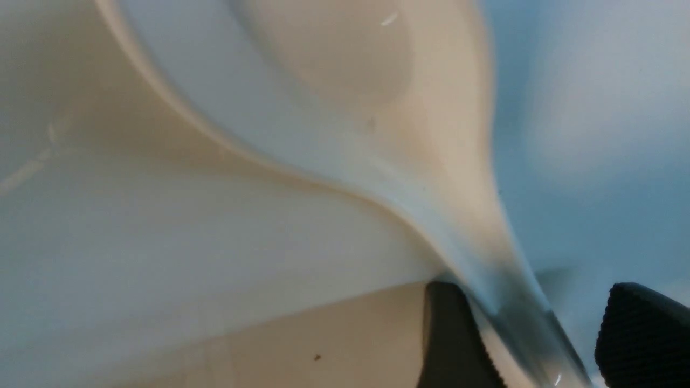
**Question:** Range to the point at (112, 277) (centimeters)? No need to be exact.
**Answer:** 9

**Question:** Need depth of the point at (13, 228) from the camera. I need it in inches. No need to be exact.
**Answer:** 3

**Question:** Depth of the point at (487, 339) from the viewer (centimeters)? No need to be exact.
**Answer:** 12

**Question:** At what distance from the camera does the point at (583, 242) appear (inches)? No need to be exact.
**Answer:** 5

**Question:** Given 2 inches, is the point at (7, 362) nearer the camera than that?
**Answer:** nope

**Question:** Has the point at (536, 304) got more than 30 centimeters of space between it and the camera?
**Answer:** nope

